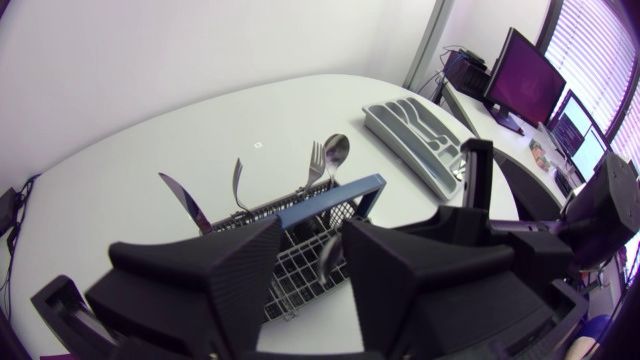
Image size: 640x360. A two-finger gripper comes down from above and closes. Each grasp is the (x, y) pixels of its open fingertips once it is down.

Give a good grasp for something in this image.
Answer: [[225, 180], [249, 189]]

